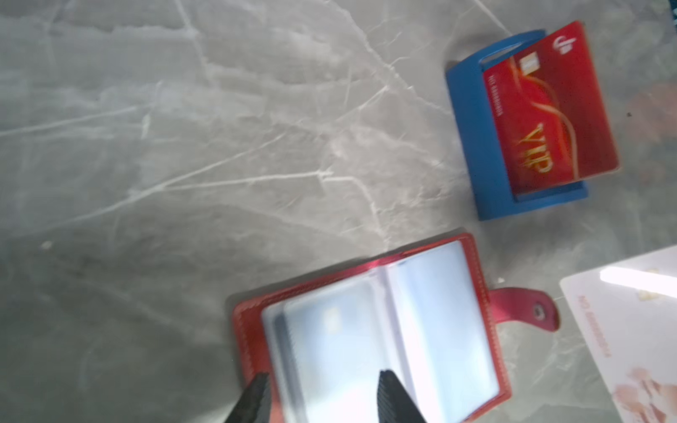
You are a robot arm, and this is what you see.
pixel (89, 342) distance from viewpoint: 10.7 cm.
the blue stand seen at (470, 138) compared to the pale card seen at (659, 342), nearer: The pale card.
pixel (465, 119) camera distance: 20.7 cm.
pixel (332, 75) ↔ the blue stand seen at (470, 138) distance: 10.5 cm.
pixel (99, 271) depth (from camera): 11.3 cm.
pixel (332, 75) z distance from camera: 17.7 cm.
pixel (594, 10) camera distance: 33.3 cm.
